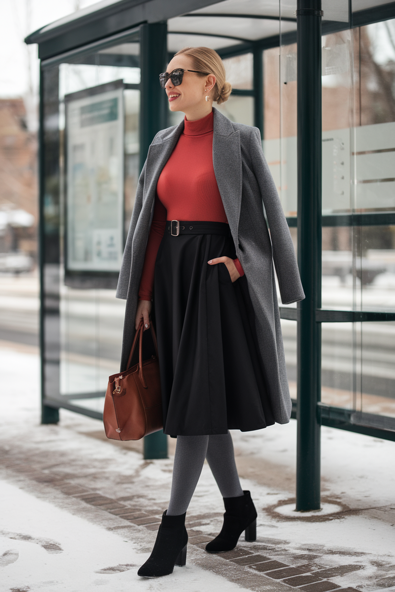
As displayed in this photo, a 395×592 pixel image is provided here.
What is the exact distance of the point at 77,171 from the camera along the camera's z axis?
236 inches

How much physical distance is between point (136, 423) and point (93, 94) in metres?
3.38

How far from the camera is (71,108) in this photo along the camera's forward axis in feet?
19.8

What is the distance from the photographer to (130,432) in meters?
3.03

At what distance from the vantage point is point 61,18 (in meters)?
5.75

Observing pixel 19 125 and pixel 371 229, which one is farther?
pixel 19 125

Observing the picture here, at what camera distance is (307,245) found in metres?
3.85

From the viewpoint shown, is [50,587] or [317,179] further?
[317,179]

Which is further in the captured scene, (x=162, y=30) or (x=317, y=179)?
(x=162, y=30)

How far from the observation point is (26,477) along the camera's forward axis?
176 inches

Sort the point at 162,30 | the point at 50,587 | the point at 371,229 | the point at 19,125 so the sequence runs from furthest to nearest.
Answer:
the point at 19,125 > the point at 162,30 > the point at 371,229 > the point at 50,587

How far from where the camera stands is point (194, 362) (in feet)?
9.79

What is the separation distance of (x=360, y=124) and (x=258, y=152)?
106 centimetres

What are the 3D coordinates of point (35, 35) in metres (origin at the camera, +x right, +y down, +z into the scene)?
(-1.27, -2.03, 6.12)

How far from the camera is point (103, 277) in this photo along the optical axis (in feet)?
18.7

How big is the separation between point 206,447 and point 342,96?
2.03m

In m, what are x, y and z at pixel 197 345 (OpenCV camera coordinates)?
(0.00, 0.19, 2.96)

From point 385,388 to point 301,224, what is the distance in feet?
3.16

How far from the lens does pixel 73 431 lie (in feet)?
19.3

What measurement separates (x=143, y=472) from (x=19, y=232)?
1663 inches

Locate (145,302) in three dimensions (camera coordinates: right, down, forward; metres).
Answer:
(-0.21, 0.03, 3.20)

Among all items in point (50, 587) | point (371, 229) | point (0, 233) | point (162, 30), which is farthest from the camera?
point (0, 233)

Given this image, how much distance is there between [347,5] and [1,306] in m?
21.6
